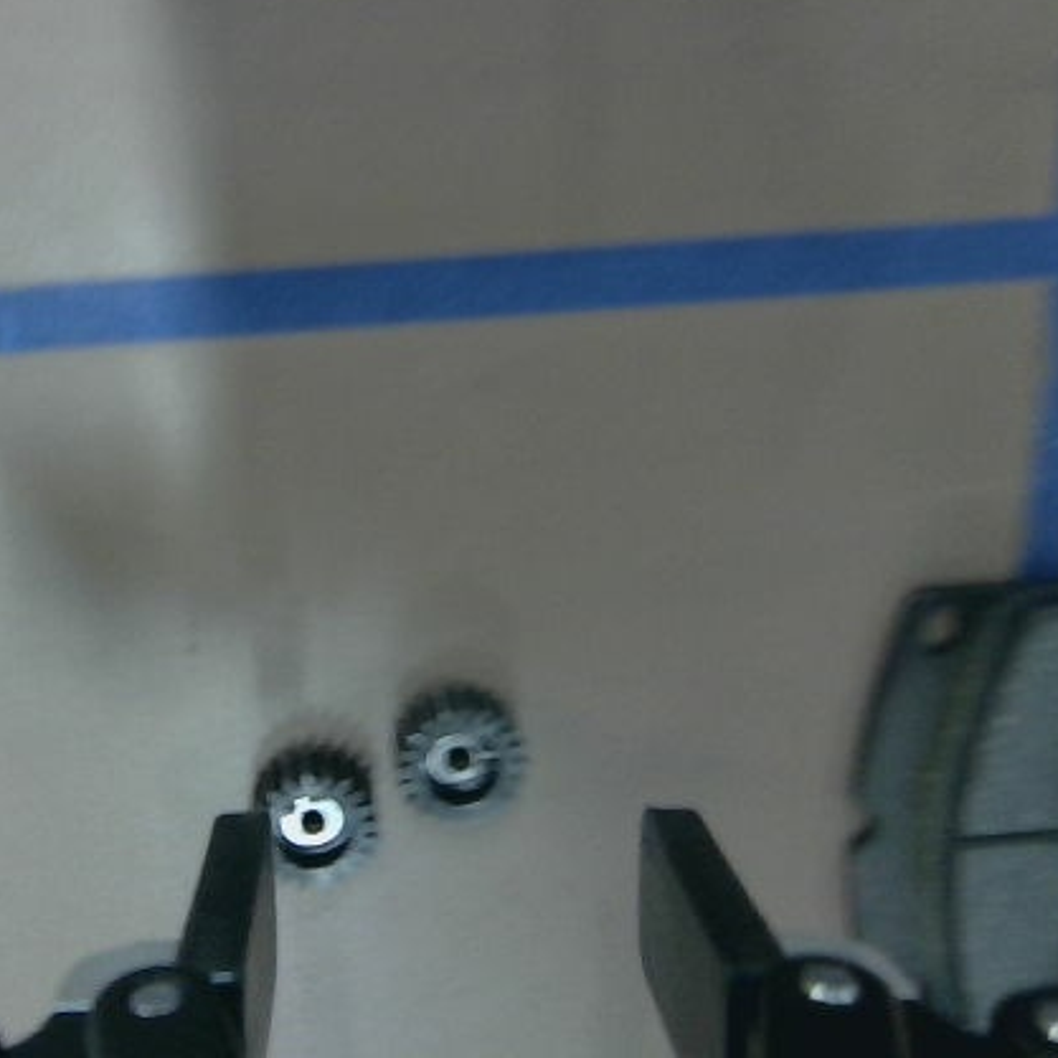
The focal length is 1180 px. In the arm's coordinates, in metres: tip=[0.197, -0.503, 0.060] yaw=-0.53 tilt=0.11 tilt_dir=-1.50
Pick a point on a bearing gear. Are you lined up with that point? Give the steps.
Bearing gear: pixel (463, 754)
Spot straight below the gripper: (417, 713)
Error right in the image ~ 0.008 m
Error up in the image ~ -0.010 m
Image right, in the arm's axes = (cos(yaw), sin(yaw)) = (cos(-0.53), sin(-0.53)) = (0.863, -0.506)
Image up, in the arm's axes = (-sin(yaw), cos(yaw)) = (0.506, 0.863)
Move = error right * image right + error up * image up = 0.008 * (0.863, -0.506) + (-0.010) * (0.506, 0.863) = (0.002, -0.013) m
Target = tip + move = (0.197, -0.503) + (0.002, -0.013) = (0.199, -0.516) m
Length of the move = sqrt(0.002**2 + (-0.013)**2) = 0.013 m
Lined up (within 0.02 m)? 0.013 < 0.02, so yes
